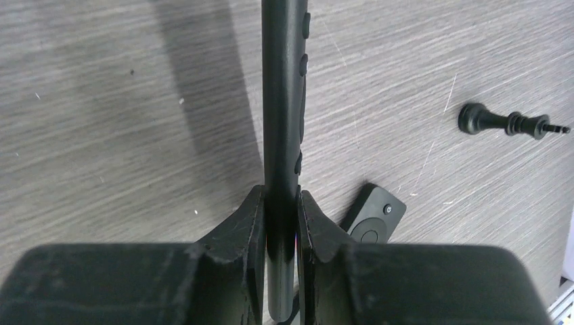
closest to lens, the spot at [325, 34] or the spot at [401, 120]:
the spot at [325, 34]
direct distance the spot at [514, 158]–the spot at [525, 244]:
13.3 centimeters
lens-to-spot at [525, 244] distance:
34.4 centimeters
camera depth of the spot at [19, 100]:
11.3 centimeters
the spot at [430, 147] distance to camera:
22.6 centimeters
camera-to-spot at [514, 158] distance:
28.4 centimeters
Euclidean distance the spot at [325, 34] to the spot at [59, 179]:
14.9 centimeters
